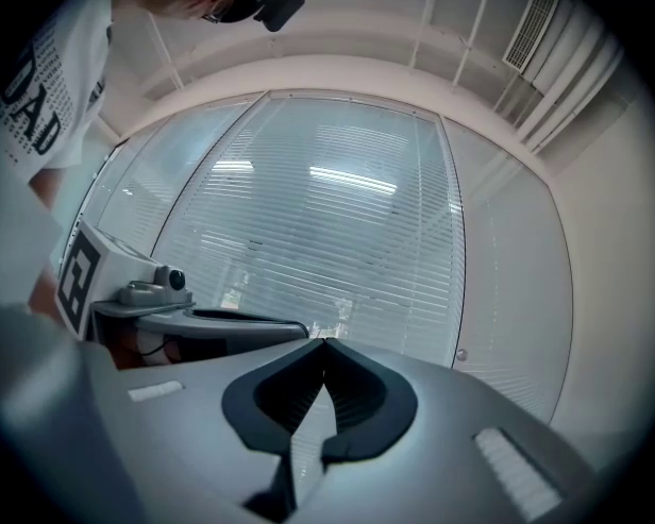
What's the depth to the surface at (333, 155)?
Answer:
The depth is 0.593 m.
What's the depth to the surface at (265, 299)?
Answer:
The depth is 0.453 m.
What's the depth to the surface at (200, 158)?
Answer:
The depth is 0.612 m.
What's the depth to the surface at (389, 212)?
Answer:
The depth is 0.529 m.
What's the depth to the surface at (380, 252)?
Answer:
The depth is 0.492 m.
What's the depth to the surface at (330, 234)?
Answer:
The depth is 0.506 m.
